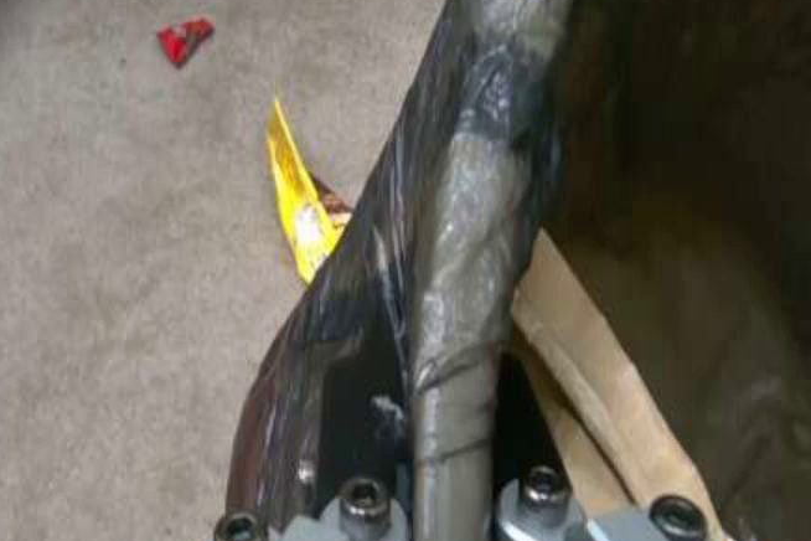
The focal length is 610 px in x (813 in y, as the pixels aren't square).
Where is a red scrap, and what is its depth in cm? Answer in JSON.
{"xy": [180, 37], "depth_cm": 70.1}
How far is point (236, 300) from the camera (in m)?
0.520
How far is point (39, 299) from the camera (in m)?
0.514
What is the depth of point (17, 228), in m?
0.555
